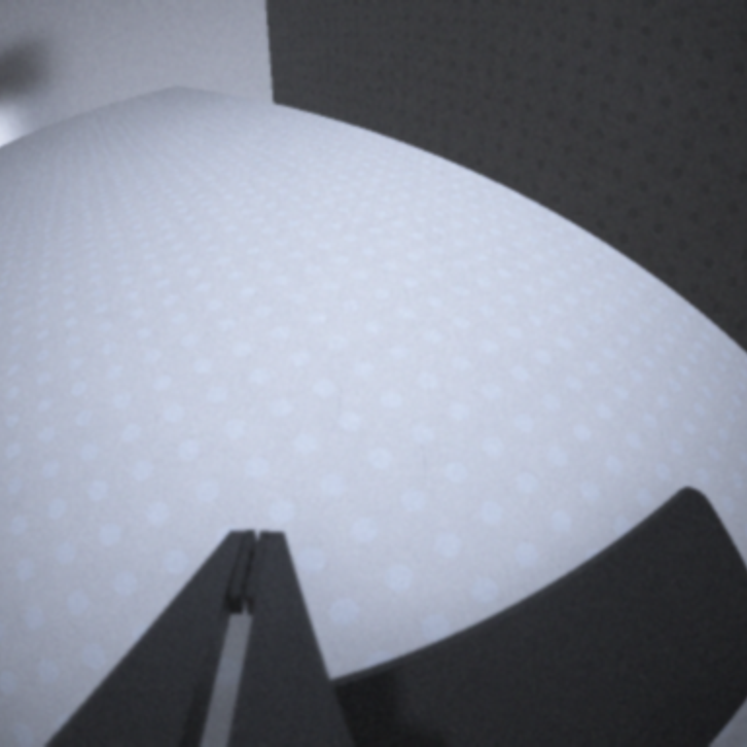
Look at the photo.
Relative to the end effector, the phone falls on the right.
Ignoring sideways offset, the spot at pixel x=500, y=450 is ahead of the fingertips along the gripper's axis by 3 cm.
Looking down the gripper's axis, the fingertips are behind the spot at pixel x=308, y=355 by 6 cm.
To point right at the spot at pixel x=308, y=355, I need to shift 1 cm right and 4 cm up.
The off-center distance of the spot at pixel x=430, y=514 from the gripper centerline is 4 cm right.
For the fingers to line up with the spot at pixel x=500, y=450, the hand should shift 7 cm right.
